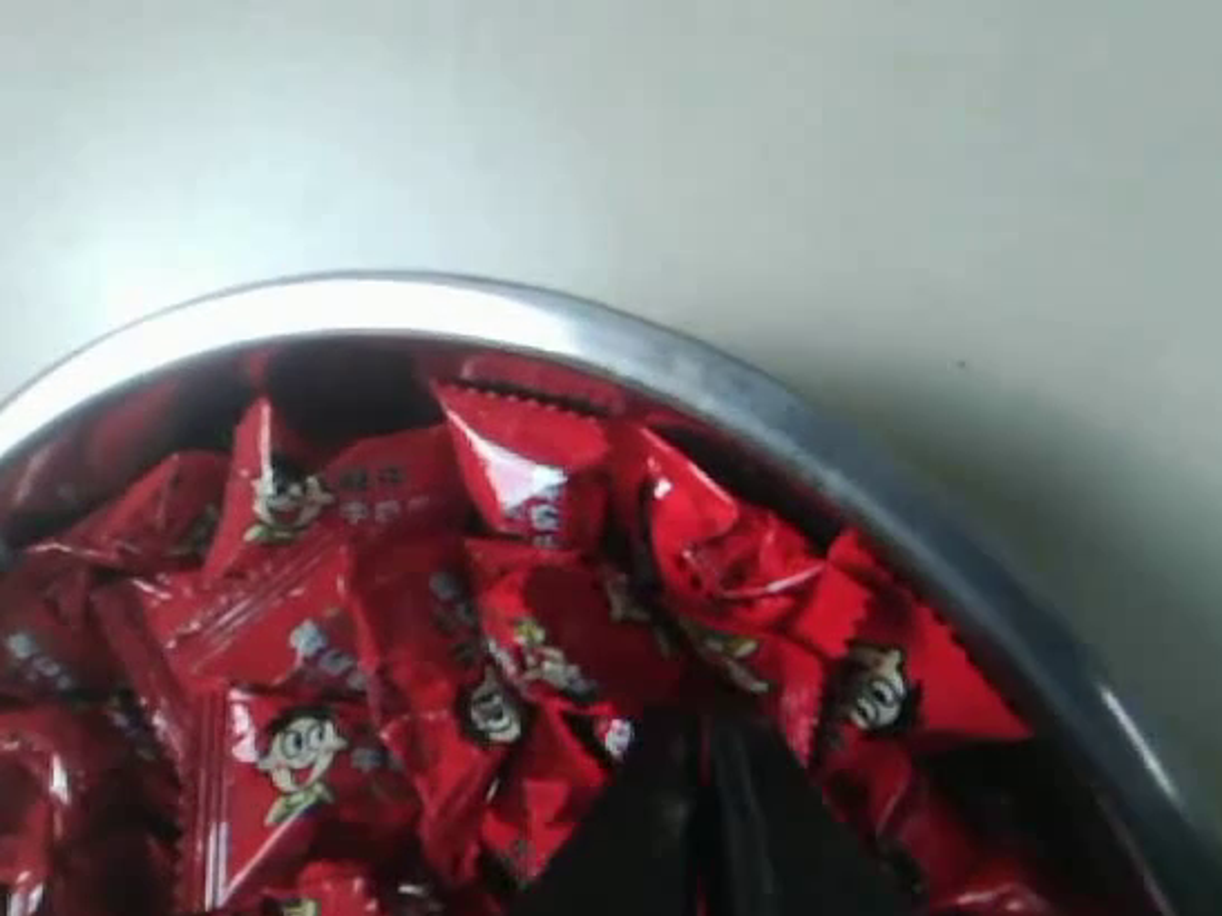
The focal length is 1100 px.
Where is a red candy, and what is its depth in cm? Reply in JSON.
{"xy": [532, 459], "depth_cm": 14.8}
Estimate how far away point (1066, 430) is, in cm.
14.4
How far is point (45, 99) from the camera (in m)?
0.207
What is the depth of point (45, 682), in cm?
17.3
